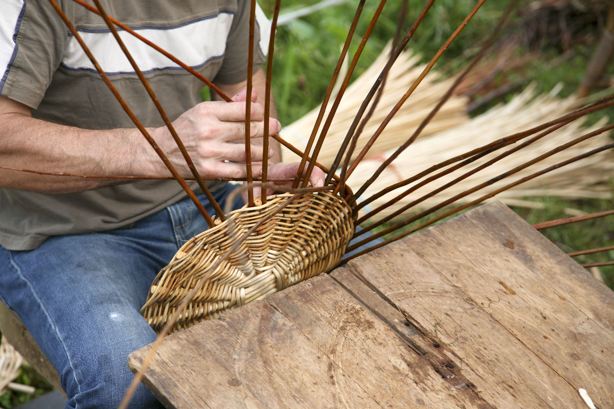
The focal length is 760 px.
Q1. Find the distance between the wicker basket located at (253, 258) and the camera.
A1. 96.0 cm.

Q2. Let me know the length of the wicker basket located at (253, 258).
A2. 29.0 cm.

